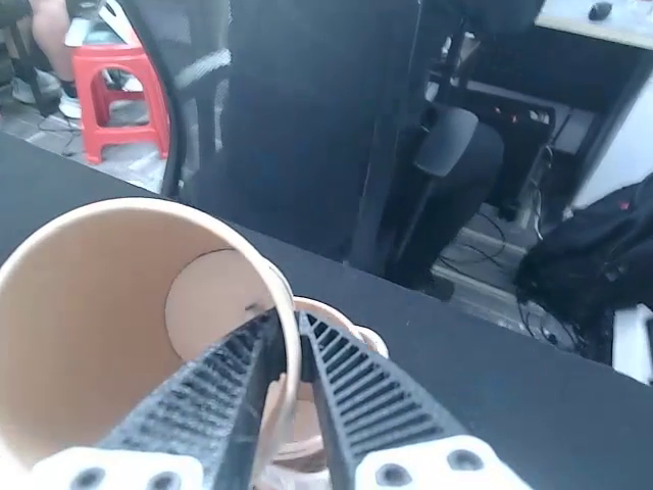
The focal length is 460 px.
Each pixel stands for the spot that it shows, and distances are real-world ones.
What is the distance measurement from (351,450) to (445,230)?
3.018 ft

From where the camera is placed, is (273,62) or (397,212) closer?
(273,62)

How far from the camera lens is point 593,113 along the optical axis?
4.055 ft

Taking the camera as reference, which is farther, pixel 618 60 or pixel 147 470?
pixel 618 60

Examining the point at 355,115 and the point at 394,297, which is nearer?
the point at 394,297

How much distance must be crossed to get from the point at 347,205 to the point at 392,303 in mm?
339

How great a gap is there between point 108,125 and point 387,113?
4.077 ft

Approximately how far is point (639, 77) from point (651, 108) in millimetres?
86

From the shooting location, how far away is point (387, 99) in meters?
0.581

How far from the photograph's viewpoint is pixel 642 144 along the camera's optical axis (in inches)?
45.69

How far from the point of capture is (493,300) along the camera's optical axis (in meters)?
1.250

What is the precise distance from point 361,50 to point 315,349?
0.505m

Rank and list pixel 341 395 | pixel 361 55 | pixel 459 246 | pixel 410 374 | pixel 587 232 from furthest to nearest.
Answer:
1. pixel 459 246
2. pixel 587 232
3. pixel 361 55
4. pixel 410 374
5. pixel 341 395

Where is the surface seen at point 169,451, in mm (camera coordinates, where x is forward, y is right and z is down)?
(81, -26, 37)

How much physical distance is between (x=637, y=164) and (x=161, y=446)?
55.39 inches

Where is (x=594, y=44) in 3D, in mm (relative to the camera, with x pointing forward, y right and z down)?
(1132, 667, -476)

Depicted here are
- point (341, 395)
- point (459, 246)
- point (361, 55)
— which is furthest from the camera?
point (459, 246)

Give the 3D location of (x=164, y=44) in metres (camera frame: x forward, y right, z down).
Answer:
(0.640, -0.215, -0.269)

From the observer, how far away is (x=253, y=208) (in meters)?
0.821

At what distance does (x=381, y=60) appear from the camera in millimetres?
547

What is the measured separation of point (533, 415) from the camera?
1.167 feet

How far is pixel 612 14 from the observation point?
1.150 meters

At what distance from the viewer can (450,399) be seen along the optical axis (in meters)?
0.361
